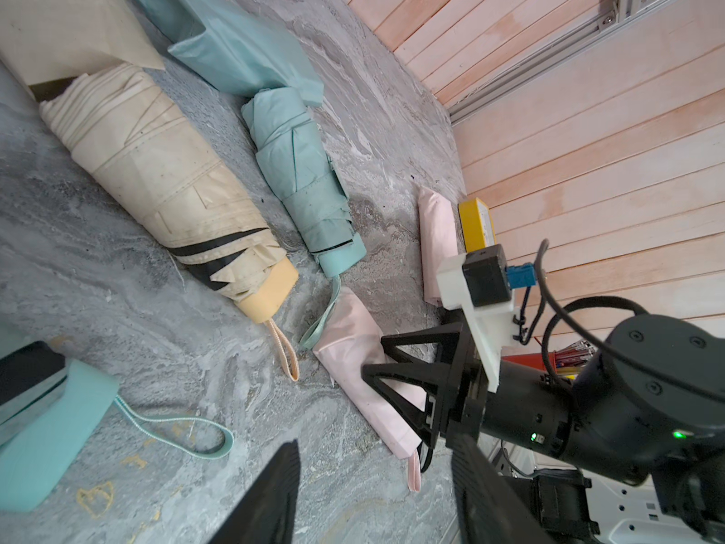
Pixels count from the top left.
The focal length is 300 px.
Input: Please determine how far apart the cream sleeve @ (57, 42) and the mint sleeve @ (232, 46) are. Answer in cm.
Output: about 9.7 centimetres
Input: Please determine how far apart the surface at (565, 200) and the surface at (467, 371) are. Answer in cm.
Output: about 63.3 centimetres
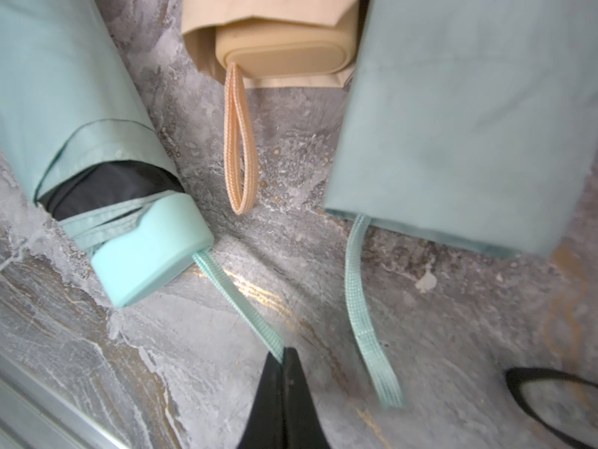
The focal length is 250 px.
Input: Please determine how far apart the mint umbrella @ (153, 252) and the surface at (119, 348) are. Answer in cm.
Output: about 8.3 centimetres
Input: Please determine how far apart the surface at (406, 325) and the surface at (73, 56) are. Answer in cm.
Output: about 17.1 centimetres
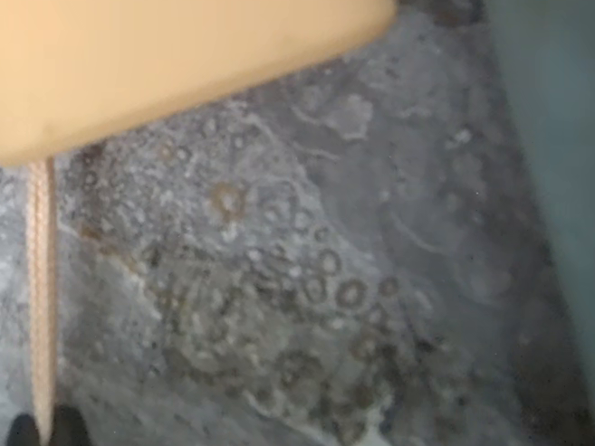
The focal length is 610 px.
Input: Please determine how far apart the surface at (97, 334) and the surface at (502, 407) are. Answer in cm.
Output: about 5.7 centimetres
Input: Please determine how far apart the surface at (293, 395) and the surface at (149, 136) are. Answer in cm.
Output: about 4.2 centimetres
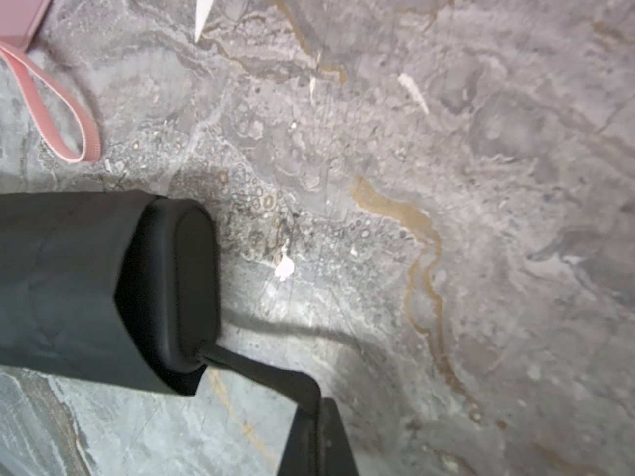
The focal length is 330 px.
Input: Please determine how far apart the sleeve @ (4, 277) and the surface at (554, 375) are. Answer in cm.
Output: about 17.1 centimetres
Input: Please determine how far apart the surface at (424, 5) and the surface at (601, 149) are. Answer in cm.
Output: about 6.0 centimetres
